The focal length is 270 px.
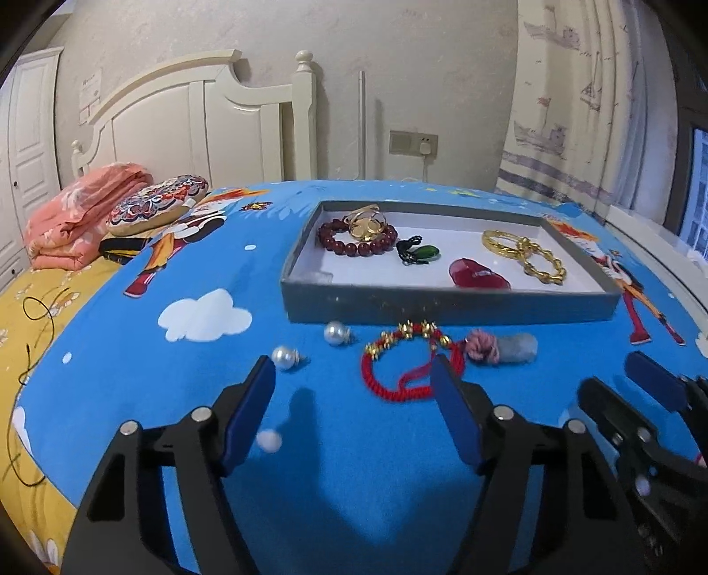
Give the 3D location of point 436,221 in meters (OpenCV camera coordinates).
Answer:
(0.098, -0.081, 0.300)

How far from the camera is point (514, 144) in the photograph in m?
0.602

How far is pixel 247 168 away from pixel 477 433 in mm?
1081

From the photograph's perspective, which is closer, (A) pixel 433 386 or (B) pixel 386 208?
(A) pixel 433 386

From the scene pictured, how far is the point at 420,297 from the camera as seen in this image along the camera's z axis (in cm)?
16.1

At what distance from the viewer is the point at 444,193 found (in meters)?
0.453

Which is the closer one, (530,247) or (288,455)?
(288,455)

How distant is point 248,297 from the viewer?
0.204m

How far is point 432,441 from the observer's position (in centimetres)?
11.1

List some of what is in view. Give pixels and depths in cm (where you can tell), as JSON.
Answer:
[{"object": "patterned cushion", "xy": [159, 204], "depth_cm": 58.5}, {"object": "folded pink quilt", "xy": [84, 217]}]

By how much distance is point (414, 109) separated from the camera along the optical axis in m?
0.787

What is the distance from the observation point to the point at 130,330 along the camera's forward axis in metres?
0.166

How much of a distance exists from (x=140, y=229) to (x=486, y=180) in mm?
1176

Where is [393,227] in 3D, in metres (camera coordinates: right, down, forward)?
(0.043, -0.067, 0.282)

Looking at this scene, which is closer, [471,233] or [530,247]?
[530,247]

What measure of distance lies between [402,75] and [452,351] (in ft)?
3.184

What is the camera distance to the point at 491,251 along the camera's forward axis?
10.30 inches

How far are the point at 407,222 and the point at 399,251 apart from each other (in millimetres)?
74
